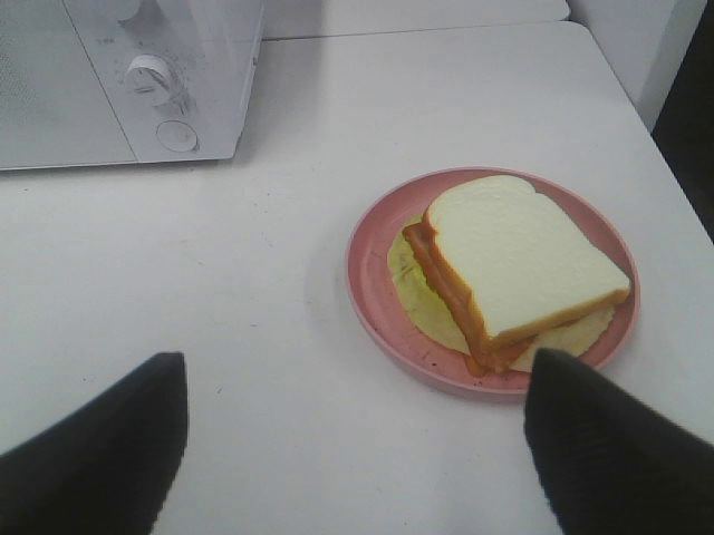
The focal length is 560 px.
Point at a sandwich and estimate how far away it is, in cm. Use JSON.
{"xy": [517, 281], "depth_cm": 37.0}
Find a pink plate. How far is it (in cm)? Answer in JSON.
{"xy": [437, 365], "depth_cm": 38.4}
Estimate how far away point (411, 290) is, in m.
0.406
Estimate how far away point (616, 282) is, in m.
0.370
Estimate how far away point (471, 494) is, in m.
0.335
